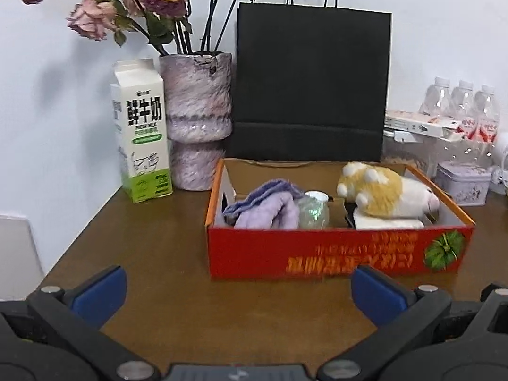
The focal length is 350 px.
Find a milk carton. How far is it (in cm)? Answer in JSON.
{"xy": [142, 140], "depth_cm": 55.6}
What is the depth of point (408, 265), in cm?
38.5
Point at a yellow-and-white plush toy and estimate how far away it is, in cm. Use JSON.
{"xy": [388, 190], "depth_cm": 39.3}
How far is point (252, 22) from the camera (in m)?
0.527
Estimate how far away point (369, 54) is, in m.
0.516
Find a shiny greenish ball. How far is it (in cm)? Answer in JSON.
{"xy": [312, 214], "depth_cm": 44.7}
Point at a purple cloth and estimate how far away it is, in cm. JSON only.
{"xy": [265, 209], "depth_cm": 41.4}
